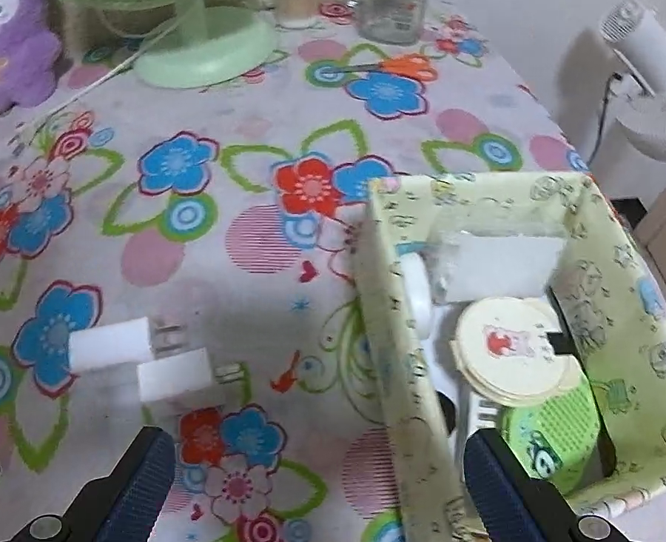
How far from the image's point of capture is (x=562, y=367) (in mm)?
241

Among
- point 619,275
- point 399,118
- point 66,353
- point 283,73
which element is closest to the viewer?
point 619,275

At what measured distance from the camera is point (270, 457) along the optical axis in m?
0.260

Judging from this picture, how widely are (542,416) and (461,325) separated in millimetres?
74

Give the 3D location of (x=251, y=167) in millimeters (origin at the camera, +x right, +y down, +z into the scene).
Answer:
(-70, -90, 385)

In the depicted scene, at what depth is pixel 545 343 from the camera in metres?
0.253

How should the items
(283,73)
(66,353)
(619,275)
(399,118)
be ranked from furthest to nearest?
1. (283,73)
2. (399,118)
3. (66,353)
4. (619,275)

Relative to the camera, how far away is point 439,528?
0.166 m

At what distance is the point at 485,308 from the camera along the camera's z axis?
0.268m

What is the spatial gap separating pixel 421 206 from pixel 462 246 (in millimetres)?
34

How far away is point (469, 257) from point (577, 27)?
0.724 metres

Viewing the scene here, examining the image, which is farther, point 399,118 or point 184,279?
point 399,118

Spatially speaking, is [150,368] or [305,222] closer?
[150,368]

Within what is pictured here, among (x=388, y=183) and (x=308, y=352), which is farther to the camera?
(x=308, y=352)

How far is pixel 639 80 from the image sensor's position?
0.584 meters

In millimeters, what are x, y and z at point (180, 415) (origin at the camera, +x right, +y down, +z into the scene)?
(-99, 92, 272)

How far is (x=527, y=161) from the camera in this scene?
1.329ft

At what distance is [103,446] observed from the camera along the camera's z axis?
0.257 m

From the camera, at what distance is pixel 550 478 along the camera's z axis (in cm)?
22.1

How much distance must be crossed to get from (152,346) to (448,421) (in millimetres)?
186

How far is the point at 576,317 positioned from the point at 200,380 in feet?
0.807

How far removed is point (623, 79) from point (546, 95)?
22.9 centimetres

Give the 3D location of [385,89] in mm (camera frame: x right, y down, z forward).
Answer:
(55, -191, 450)
